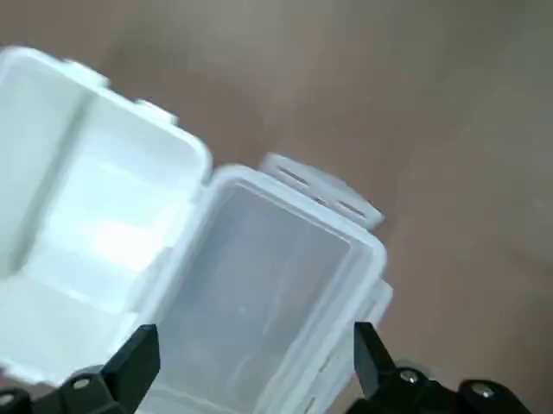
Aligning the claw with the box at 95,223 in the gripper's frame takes 17.4 centimetres to the left and 1.8 centimetres up.
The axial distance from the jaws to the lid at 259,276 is 20.2 centimetres.
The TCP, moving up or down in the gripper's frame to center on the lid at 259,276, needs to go 4.2 centimetres down.
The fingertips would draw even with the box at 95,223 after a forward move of 18.0 centimetres.
